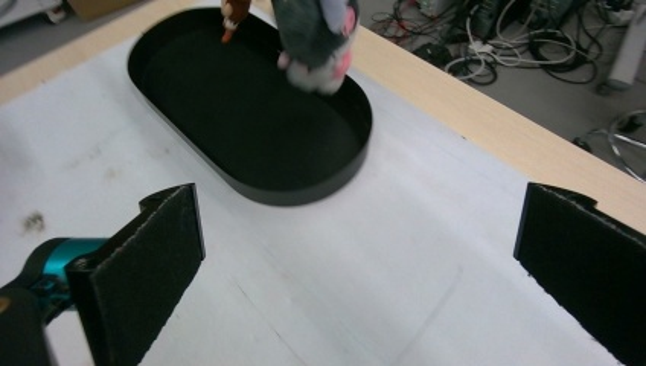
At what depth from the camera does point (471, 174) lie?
29.7 cm

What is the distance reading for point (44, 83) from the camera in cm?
37.8

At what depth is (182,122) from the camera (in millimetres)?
339

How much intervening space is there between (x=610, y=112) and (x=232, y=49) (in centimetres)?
131.3

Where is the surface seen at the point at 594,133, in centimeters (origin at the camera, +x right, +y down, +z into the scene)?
(82.3, -15.2, 98.7)

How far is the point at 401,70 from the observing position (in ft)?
1.27

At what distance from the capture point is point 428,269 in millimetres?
256

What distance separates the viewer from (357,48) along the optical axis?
41.0 cm

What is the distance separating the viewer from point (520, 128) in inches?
13.49

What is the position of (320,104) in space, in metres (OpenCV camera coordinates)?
(-0.001, -0.082, 0.342)

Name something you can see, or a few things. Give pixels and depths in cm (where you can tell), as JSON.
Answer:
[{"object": "black oval tray", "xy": [252, 189], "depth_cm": 27.0}, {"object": "grey plush toy", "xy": [317, 35]}]

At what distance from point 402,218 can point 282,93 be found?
0.600ft

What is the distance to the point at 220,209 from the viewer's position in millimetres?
289

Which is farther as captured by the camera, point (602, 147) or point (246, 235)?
point (602, 147)

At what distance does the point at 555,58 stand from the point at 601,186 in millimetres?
1233

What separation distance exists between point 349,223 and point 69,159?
282 millimetres

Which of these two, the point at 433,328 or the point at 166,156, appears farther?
the point at 166,156
